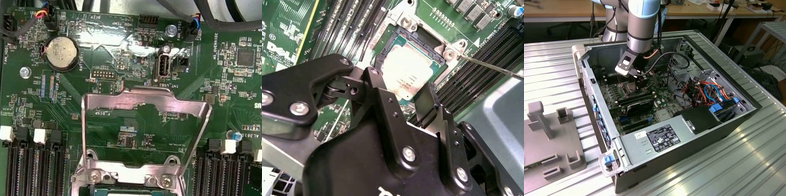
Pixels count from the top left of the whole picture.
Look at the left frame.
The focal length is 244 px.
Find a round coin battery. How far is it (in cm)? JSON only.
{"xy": [62, 52], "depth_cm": 15.5}
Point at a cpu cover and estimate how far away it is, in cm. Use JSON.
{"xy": [143, 99], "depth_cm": 11.0}
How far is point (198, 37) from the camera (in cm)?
16.1
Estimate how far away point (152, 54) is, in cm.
16.1
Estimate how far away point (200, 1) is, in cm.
12.4
